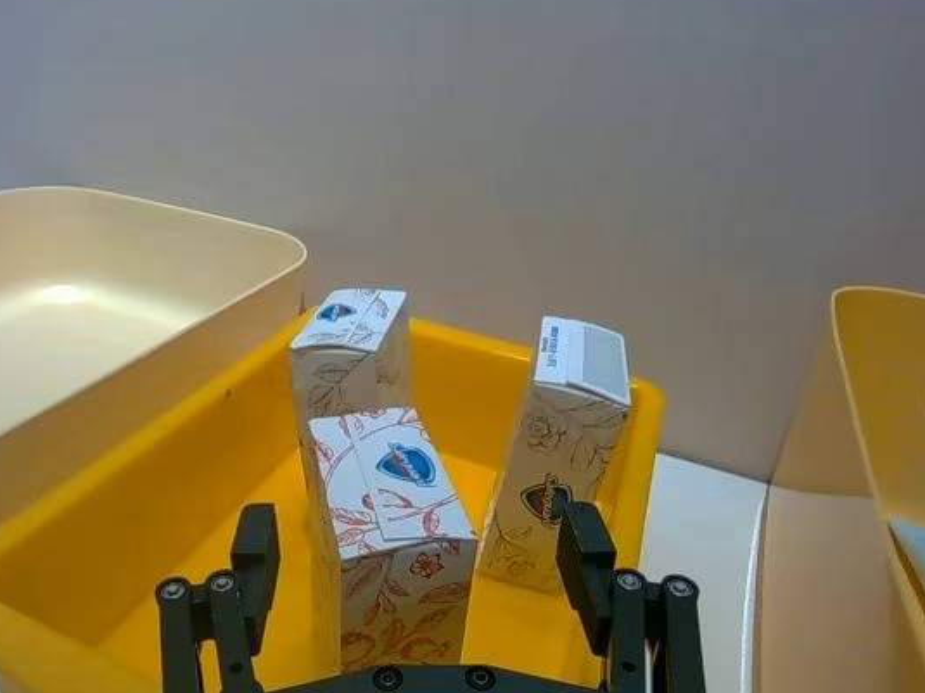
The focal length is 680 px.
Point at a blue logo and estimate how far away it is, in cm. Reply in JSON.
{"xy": [407, 465], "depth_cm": 19.0}
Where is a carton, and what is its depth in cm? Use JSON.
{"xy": [576, 398], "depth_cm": 24.0}
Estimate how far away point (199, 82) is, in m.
0.424
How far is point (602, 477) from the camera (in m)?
0.252
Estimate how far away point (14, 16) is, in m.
0.462
